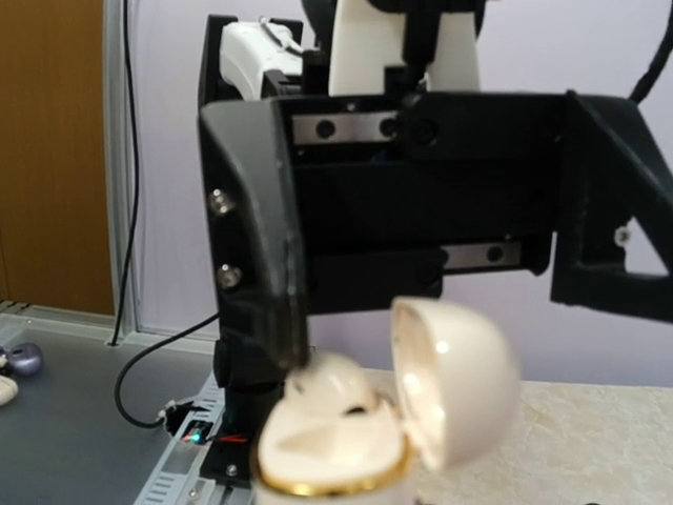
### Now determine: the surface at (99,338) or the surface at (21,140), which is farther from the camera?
The surface at (21,140)

